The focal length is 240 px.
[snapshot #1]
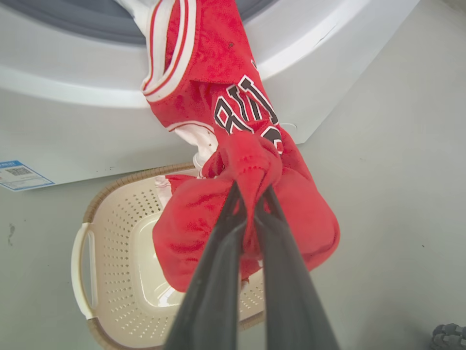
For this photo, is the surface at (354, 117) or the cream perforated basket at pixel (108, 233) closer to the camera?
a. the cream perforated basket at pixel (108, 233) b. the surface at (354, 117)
a. the cream perforated basket at pixel (108, 233)
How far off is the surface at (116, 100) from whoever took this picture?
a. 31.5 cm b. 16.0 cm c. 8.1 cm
a. 31.5 cm
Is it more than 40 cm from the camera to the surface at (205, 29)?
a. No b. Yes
a. No
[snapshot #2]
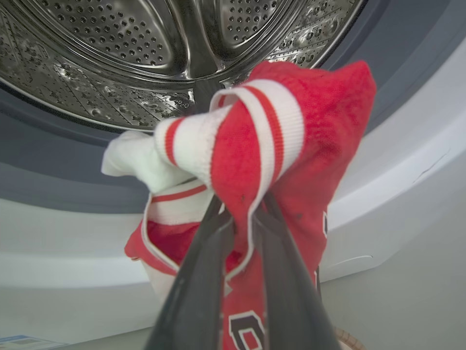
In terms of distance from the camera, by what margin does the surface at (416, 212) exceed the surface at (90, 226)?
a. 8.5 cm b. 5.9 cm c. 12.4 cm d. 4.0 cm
b. 5.9 cm
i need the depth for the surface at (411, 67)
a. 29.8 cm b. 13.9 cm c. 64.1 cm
b. 13.9 cm
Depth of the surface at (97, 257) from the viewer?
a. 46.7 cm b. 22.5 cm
b. 22.5 cm
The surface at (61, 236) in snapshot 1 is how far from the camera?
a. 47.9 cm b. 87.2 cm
a. 47.9 cm
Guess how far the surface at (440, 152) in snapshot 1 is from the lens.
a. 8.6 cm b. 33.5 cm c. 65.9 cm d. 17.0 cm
c. 65.9 cm
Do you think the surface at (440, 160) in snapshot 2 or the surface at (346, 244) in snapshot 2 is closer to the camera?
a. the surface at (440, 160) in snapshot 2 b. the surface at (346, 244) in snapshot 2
a. the surface at (440, 160) in snapshot 2
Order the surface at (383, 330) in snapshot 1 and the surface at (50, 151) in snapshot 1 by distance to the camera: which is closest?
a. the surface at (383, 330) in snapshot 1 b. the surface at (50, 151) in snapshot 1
b. the surface at (50, 151) in snapshot 1
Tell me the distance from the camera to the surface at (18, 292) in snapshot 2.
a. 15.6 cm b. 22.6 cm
b. 22.6 cm
